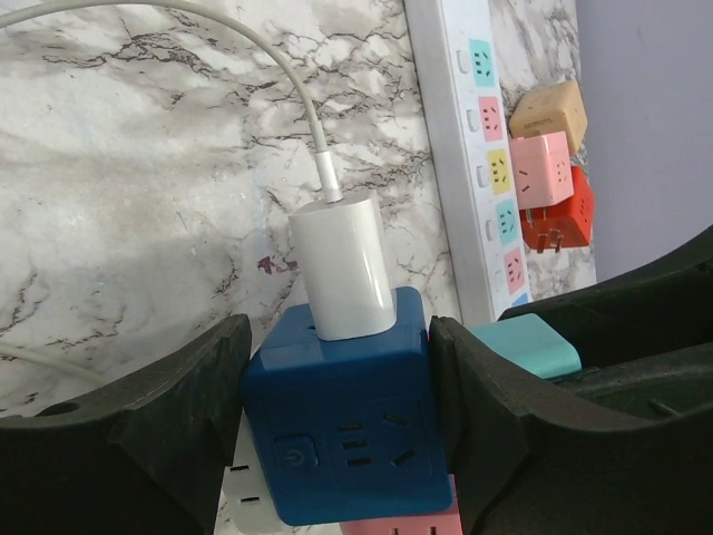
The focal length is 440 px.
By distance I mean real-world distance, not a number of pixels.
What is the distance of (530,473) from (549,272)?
494 millimetres

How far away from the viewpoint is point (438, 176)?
1.106ft

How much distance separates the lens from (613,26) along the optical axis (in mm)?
622

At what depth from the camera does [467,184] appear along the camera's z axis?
1.058ft

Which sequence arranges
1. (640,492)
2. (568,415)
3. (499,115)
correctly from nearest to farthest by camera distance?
(640,492) < (568,415) < (499,115)

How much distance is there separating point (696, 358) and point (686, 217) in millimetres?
597

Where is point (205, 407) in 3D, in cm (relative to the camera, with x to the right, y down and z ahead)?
(-3.7, 3.2, 10.4)

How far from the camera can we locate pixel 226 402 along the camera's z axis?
0.392 feet

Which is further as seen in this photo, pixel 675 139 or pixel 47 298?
pixel 675 139

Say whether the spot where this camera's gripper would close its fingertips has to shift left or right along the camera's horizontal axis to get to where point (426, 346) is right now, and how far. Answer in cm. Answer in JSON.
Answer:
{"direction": "right", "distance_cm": 2.7}

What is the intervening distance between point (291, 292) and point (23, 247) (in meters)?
0.118

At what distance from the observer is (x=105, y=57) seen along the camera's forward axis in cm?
17.0

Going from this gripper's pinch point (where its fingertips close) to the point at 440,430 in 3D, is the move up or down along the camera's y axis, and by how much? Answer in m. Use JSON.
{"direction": "down", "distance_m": 0.027}

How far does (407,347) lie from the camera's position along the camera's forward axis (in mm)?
126

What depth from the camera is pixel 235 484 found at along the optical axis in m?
0.140

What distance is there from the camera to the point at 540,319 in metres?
0.167

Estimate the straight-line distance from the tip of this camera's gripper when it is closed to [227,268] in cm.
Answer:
8.3

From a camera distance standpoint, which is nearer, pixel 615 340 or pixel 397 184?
pixel 615 340

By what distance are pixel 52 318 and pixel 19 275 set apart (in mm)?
18

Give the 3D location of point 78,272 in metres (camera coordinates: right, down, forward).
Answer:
(-0.105, 0.000, 0.161)

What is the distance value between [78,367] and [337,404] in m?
0.103

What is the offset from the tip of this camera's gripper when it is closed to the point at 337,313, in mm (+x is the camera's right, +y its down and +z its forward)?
(-1, -6, -13)

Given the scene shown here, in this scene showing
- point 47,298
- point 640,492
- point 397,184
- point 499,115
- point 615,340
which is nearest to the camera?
point 640,492

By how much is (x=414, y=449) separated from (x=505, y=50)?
0.442 meters

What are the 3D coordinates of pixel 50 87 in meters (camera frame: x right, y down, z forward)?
(-0.112, -0.067, 0.157)

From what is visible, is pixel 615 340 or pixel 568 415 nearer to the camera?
pixel 568 415

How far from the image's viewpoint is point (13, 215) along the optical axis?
148mm
